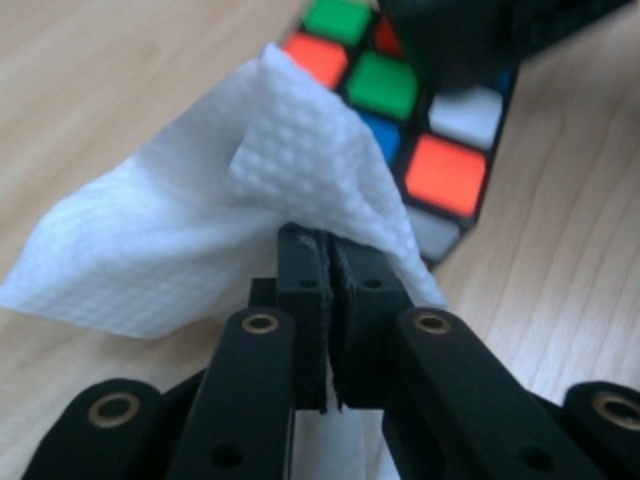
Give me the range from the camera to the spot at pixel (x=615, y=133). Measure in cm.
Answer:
About 17.8 cm.
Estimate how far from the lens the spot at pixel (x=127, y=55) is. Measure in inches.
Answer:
6.9 in, roughly.
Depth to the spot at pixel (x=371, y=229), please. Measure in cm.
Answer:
Around 8.3 cm.
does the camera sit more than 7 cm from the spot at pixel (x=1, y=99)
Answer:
Yep.
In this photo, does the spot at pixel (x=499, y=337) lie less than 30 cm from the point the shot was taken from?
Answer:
Yep.
